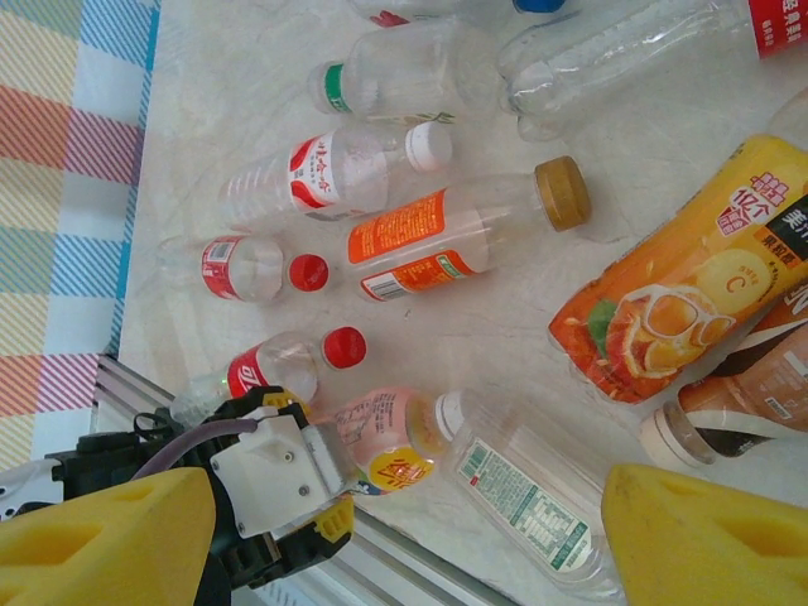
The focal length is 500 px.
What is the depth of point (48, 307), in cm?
69.7
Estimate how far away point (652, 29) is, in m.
0.236
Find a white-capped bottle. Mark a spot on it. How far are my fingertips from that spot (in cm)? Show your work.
Where the fingertips would meet: pixel (406, 491), depth ≈ 9.3 cm
White-capped bottle: pixel (360, 169), depth ≈ 35.0 cm
Ahead = object depth − fingertip depth = 35.0 − 9.3 = 25.7 cm
Right of the fingertips ≈ -2.8 cm
Down from the fingertips ≈ -13.0 cm
Total distance = √(ahead² + right² + down²) = √(25.7² + (-2.8)² + (-13.0)²) = 28.9 cm
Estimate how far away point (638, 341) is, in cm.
22.3
